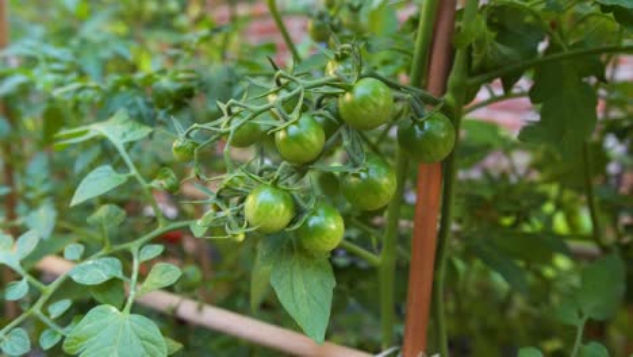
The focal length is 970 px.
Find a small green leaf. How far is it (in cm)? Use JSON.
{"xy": [305, 290], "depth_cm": 42.8}
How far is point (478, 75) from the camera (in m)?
0.50
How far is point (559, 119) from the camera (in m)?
0.52
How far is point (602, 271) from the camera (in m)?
0.56
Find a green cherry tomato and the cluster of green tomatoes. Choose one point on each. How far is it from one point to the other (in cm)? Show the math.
Green cherry tomato: pixel (428, 138), depth ~ 44.1 cm
Cluster of green tomatoes: pixel (305, 153), depth ~ 40.8 cm
Offset in the image plane ~ 5.6 cm
Depth offset = 44.1 - 40.8 = 3.3 cm
Distance = sqrt(offset in the image plane**2 + depth offset**2) = sqrt(5.6**2 + 3.3**2) = 6.5 cm
